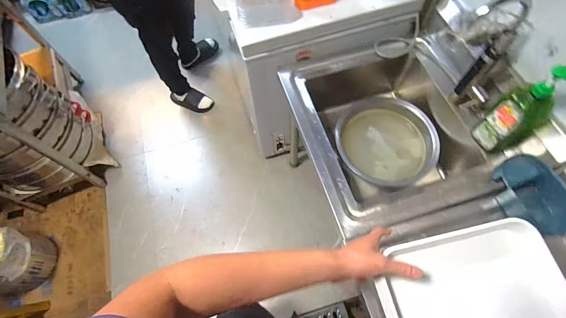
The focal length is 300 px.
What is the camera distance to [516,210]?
77.9 centimetres

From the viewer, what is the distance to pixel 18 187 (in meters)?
1.53

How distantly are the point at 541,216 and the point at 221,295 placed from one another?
2.791 ft

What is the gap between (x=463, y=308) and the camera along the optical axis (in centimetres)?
54.5

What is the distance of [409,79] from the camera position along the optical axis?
1.11m

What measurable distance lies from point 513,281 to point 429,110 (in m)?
0.71

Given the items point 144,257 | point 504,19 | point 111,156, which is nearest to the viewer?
point 504,19

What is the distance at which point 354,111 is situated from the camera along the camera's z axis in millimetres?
1104

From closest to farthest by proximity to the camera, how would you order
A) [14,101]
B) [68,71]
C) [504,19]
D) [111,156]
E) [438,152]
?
[504,19] < [438,152] < [14,101] < [111,156] < [68,71]

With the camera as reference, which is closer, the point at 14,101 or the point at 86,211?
the point at 14,101

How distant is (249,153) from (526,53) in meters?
1.33

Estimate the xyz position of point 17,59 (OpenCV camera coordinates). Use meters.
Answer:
(-1.169, -0.436, 1.303)

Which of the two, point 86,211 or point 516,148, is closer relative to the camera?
point 516,148

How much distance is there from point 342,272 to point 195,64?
2.06 metres

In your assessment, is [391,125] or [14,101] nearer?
[391,125]

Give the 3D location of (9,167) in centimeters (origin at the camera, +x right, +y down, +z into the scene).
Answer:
(-130.6, 4.0, 141.5)

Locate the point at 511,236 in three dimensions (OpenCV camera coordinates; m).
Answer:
(0.414, 0.140, 0.537)

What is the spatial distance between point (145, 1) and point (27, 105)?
701 millimetres

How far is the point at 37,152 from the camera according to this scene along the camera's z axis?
1.39 meters

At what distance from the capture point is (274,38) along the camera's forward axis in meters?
1.27

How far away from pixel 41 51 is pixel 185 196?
4.363ft

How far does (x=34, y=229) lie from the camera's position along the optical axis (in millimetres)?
1735

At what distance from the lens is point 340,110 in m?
1.13
